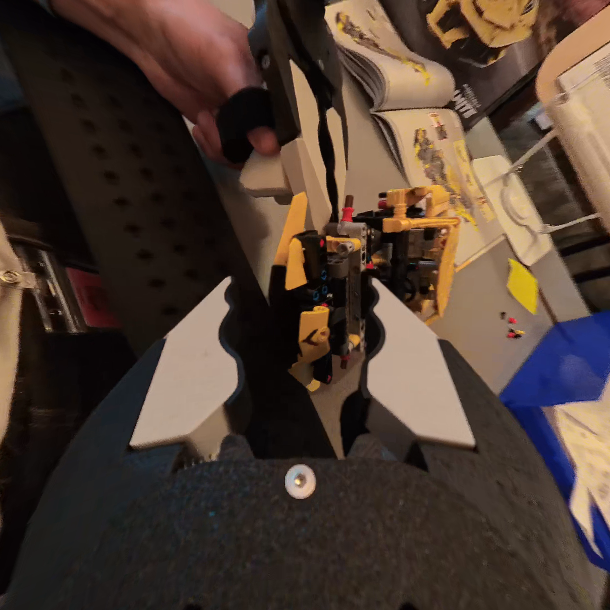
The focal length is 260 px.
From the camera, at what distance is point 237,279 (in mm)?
206

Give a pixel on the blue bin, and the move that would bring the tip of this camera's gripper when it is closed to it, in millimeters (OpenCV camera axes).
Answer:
(567,363), offset (341, 91, 179)

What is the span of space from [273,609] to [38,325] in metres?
0.228

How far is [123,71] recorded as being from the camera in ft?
0.678

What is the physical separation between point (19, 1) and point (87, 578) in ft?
1.139

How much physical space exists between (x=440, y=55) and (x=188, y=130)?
0.513 meters

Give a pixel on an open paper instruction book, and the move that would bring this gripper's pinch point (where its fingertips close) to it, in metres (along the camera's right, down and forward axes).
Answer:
(439, 155), offset (0.220, -0.229, 0.265)

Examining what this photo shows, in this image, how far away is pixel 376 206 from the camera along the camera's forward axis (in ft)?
1.102

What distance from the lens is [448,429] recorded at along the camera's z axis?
0.204ft

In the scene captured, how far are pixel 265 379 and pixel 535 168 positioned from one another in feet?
11.900

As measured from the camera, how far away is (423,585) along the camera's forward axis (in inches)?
1.50

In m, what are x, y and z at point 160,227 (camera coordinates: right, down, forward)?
(-0.107, -0.058, 0.189)

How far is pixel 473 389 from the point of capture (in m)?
0.072

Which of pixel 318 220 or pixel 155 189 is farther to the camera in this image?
pixel 155 189

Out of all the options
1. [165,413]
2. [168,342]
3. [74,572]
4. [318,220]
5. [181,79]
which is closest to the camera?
[74,572]

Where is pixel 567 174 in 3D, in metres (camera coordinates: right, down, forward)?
(2.855, -1.423, 2.786)

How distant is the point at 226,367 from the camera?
3.12 inches

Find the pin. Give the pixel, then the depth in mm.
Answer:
(346, 213), 152 mm

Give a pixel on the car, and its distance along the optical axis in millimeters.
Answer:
(330,284), 129 millimeters

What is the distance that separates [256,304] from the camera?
0.683ft

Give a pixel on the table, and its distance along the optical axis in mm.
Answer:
[478,330], 363 mm

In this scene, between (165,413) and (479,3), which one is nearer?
(165,413)
